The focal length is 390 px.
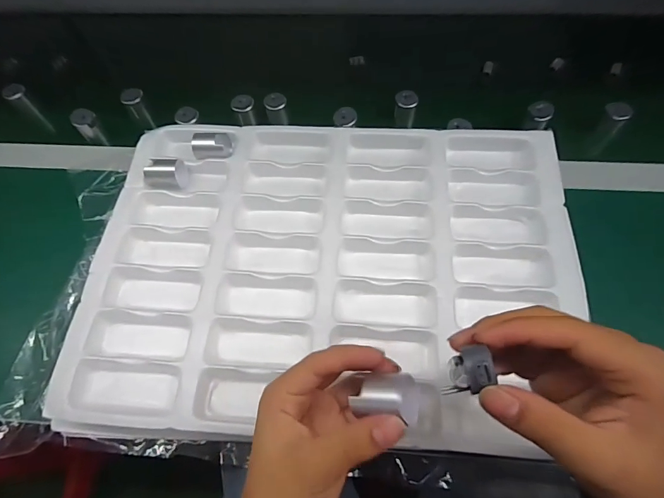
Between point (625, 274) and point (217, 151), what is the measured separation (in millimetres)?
691

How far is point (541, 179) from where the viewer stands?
40.4cm

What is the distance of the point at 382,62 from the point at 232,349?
3.041 ft

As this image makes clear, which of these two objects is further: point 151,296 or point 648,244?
point 648,244

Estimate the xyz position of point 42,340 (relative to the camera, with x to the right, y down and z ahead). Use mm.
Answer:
(-298, 94, 403)

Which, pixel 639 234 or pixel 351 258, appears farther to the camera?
pixel 639 234

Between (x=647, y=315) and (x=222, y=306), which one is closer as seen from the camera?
(x=222, y=306)

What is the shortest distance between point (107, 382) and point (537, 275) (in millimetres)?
397

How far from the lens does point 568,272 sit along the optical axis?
35.7 cm

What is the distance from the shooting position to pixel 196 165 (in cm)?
43.7

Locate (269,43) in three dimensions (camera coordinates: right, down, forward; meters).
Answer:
(-0.171, -0.561, 1.074)

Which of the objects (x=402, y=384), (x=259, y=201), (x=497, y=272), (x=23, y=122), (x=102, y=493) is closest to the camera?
(x=402, y=384)

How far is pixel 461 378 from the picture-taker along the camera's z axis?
202 mm

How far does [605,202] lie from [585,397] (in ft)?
1.978

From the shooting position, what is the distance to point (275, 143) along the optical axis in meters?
0.450

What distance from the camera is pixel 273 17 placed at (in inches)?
41.44

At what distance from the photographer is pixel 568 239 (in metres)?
0.371

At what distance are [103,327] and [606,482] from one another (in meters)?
0.389

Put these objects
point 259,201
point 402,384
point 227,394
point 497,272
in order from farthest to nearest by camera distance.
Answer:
point 259,201, point 497,272, point 227,394, point 402,384

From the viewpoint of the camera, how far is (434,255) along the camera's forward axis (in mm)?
374

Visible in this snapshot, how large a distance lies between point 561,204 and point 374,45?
82.2cm

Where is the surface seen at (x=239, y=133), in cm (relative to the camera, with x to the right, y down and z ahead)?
(-10.6, -13.3, 45.1)

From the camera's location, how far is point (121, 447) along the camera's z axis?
34.9 cm
